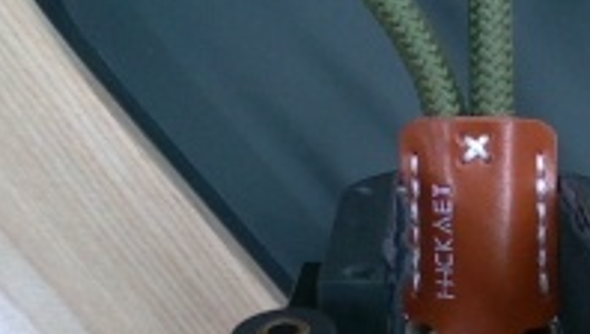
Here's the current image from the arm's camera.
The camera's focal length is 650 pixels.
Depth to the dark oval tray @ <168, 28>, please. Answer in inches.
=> 8.7
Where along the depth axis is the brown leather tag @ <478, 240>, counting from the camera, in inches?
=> 3.5
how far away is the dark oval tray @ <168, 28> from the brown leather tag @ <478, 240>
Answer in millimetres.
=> 158
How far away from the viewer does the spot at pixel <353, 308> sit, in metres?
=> 0.074
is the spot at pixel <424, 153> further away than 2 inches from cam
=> Yep
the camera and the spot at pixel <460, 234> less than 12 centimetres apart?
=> Yep
